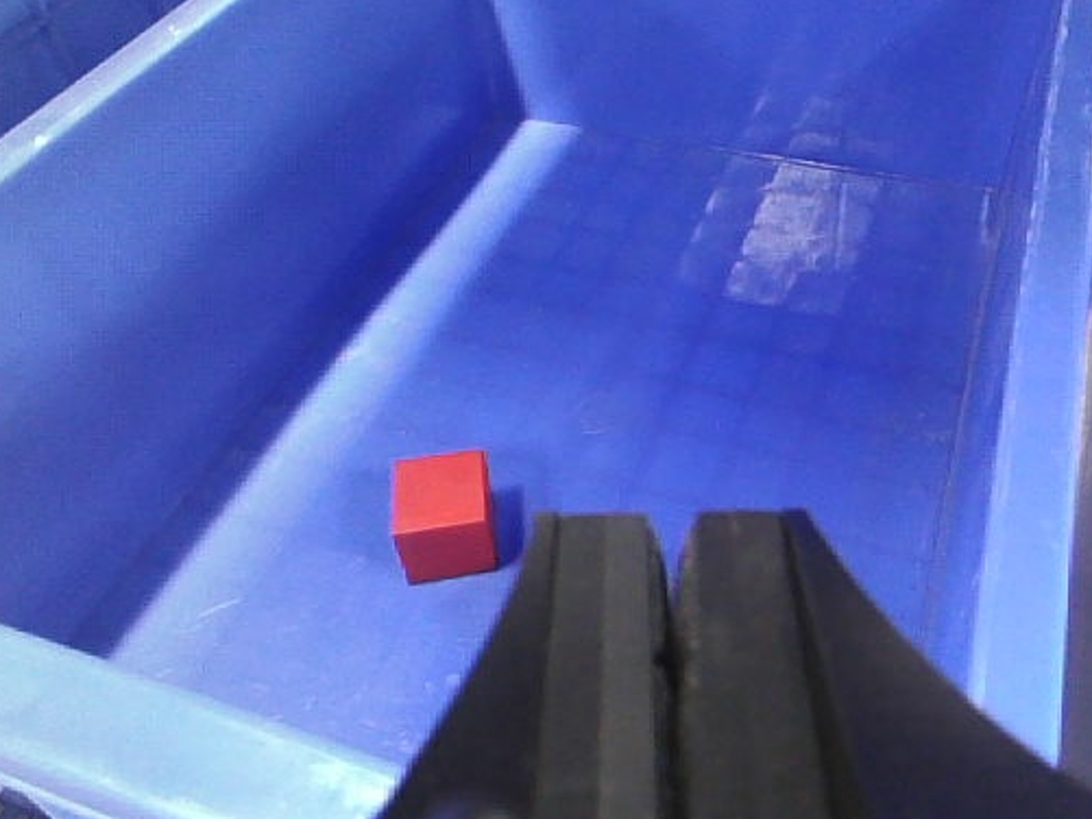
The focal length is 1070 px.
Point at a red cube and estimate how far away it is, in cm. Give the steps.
Location: (441, 515)
Opposite edges: (434, 455), (449, 576)
Size in pixels = sqrt((449 - 434)^2 + (576 - 455)^2) = 122 px
Actual size ≈ 4.7 cm
Depth = focal length * actual size / size in pixels = 1070 * 4.7 / 122 = 41.2 cm
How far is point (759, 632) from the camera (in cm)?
9.0
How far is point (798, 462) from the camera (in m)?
0.461
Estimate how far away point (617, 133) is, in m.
0.655
